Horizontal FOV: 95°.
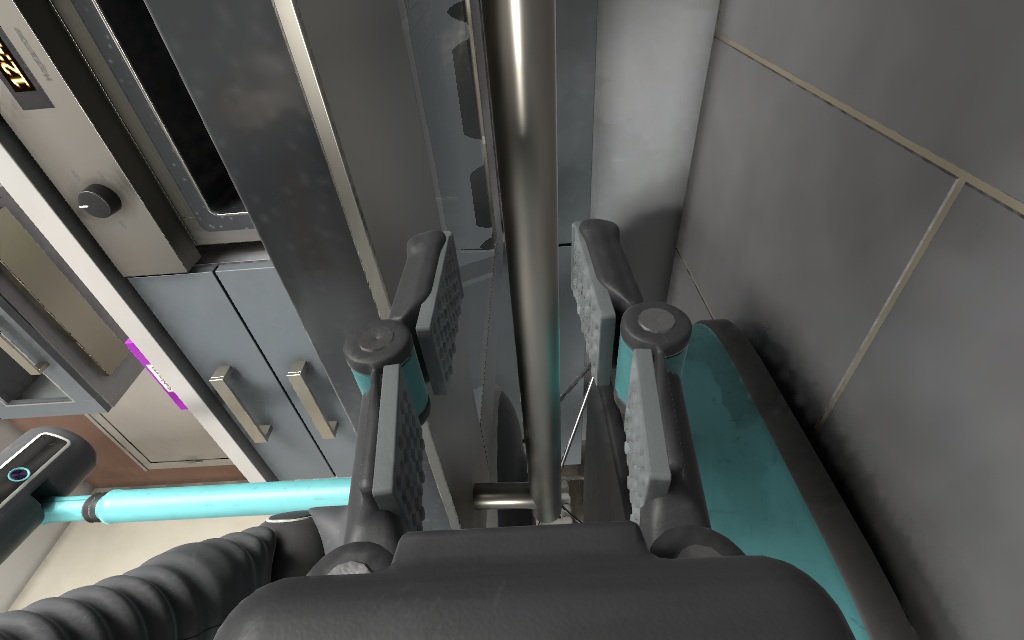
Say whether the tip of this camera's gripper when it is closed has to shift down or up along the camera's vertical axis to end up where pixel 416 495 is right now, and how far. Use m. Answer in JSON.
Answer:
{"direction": "down", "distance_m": 0.044}

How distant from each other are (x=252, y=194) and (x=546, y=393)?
0.514 ft

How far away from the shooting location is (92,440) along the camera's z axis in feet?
6.659

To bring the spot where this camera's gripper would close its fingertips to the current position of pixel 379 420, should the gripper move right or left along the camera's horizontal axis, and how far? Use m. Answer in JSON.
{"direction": "left", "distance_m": 0.026}

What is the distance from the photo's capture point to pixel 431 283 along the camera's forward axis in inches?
4.70

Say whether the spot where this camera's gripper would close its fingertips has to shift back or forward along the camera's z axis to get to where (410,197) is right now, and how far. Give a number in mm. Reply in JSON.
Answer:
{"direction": "forward", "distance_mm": 62}

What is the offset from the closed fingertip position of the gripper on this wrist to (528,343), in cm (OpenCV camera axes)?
(0.7, 2.0, 8.2)

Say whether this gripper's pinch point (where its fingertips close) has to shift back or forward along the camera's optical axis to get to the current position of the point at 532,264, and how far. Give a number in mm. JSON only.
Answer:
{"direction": "forward", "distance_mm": 52}

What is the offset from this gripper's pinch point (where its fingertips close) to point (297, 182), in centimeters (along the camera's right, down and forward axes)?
(-6.6, -3.2, 0.7)

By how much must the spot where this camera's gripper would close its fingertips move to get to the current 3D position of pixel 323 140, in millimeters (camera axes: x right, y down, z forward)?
(-52, -39, -8)

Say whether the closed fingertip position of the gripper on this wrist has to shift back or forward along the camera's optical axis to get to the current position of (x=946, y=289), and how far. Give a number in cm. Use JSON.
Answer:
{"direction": "forward", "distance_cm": 14.4}

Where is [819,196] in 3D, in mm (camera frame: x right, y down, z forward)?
(257, -103, 393)

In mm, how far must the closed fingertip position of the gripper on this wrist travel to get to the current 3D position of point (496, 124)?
61

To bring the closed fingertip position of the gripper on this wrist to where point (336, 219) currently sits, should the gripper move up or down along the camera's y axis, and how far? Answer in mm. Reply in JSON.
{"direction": "up", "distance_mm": 23}

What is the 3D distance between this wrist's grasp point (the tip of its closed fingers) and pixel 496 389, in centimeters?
40.6

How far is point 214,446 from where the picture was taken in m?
2.052

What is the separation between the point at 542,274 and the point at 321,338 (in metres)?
0.092

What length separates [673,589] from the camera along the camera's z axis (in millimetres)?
50

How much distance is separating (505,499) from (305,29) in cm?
28.7

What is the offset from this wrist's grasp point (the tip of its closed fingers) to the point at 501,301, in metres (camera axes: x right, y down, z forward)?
(-0.018, -0.021, 0.634)
